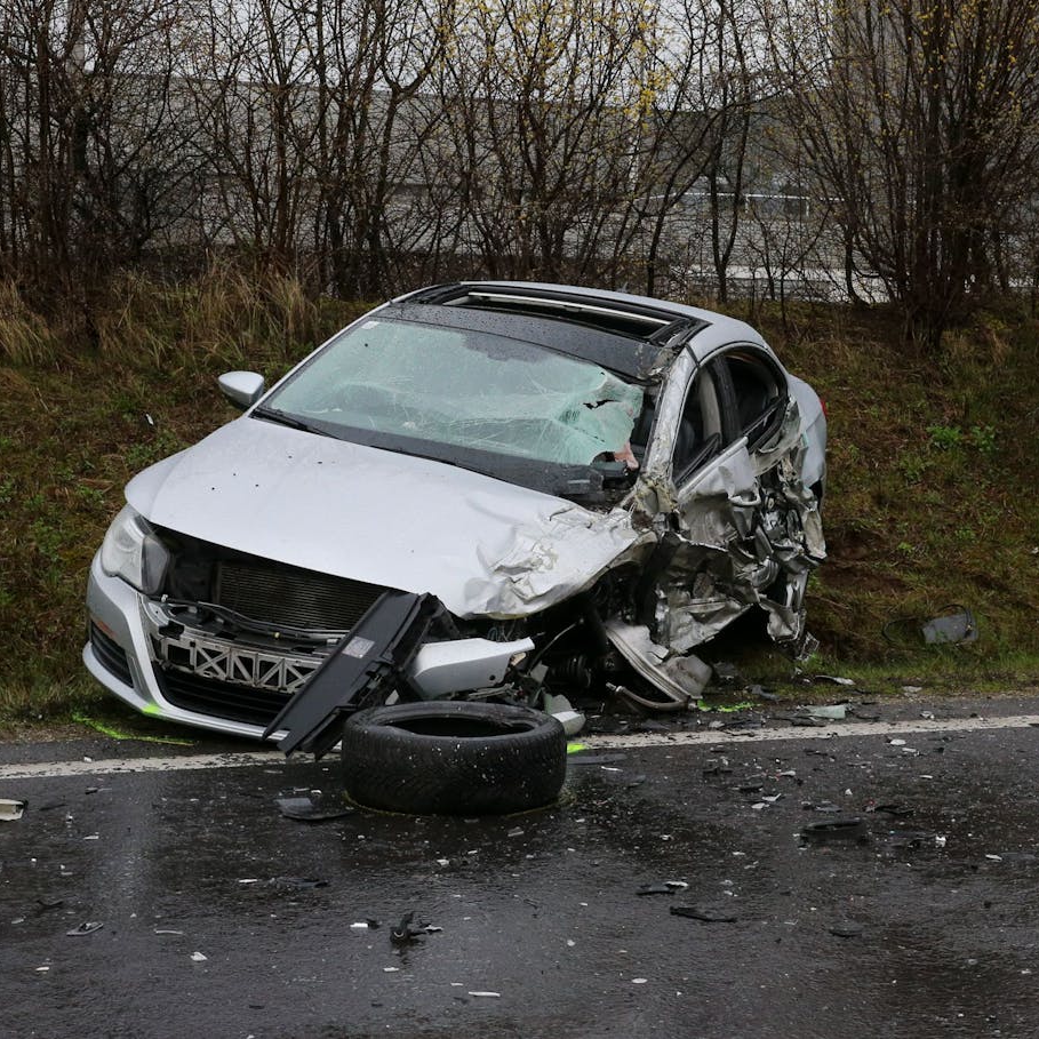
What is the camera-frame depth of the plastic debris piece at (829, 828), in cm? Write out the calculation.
Edge pixels: (799, 831), (867, 828)
Physical size across the line of sight ≈ 21.0 cm
Size in pixels = √((867 - 799)² + (831 - 828)²) = 68 px
Focal length ≈ 1720 px
Depth = focal length × physical size / size in pixels = 1720 × 21.0 / 68 = 531.2 cm
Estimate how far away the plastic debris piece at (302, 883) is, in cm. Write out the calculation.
Edge pixels: (268, 883), (329, 885)
Physical size across the line of sight ≈ 16.4 cm
Size in pixels = √((329 - 268)² + (885 - 883)²) = 61 px
Depth = focal length × physical size / size in pixels = 1720 × 16.4 / 61 = 462.4 cm
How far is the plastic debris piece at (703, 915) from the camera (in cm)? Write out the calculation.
Edge pixels: (670, 908), (734, 923)
Physical size across the line of sight ≈ 17.3 cm
Size in pixels = √((734 - 670)² + (923 - 908)²) = 66 px
Depth = focal length × physical size / size in pixels = 1720 × 17.3 / 66 = 450.8 cm
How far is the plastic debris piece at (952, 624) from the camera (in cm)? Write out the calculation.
Edge pixels: (922, 636), (976, 623)
Physical size across the line of sight ≈ 30.8 cm
Size in pixels = √((976 - 922)² + (636 - 623)²) = 56 px
Depth = focal length × physical size / size in pixels = 1720 × 30.8 / 56 = 946.0 cm
